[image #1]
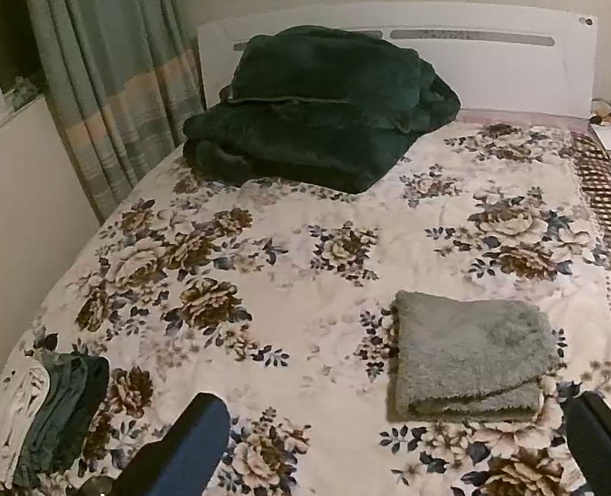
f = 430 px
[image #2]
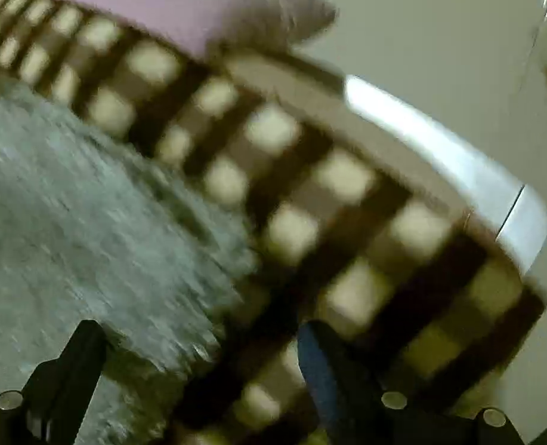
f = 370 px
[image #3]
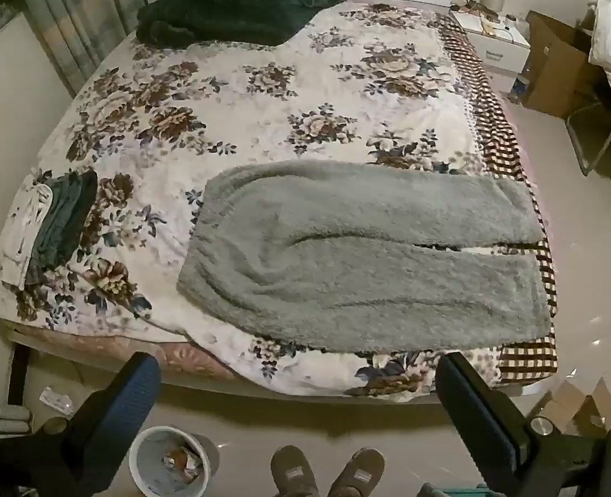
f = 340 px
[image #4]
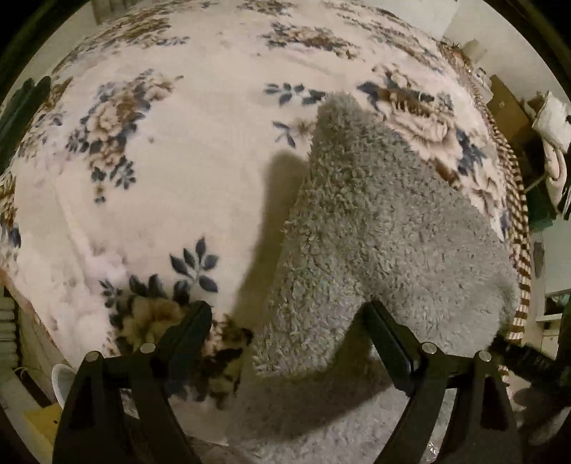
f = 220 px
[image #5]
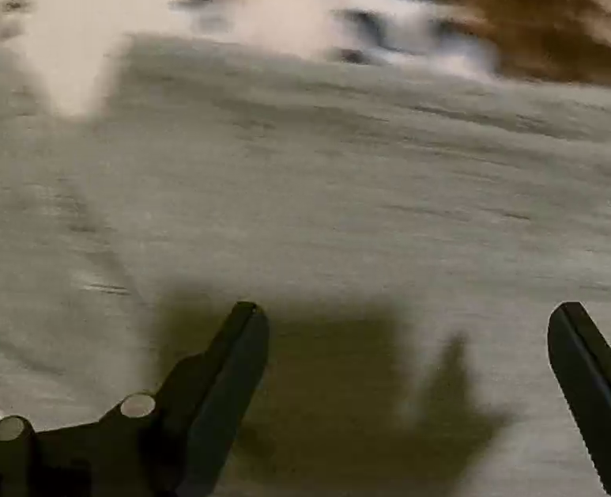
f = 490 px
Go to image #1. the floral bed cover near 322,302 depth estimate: 92.7 centimetres
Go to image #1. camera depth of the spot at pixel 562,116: 145.4 centimetres
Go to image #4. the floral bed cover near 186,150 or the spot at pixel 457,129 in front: the floral bed cover near 186,150
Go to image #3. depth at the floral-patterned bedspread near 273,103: 93.7 centimetres
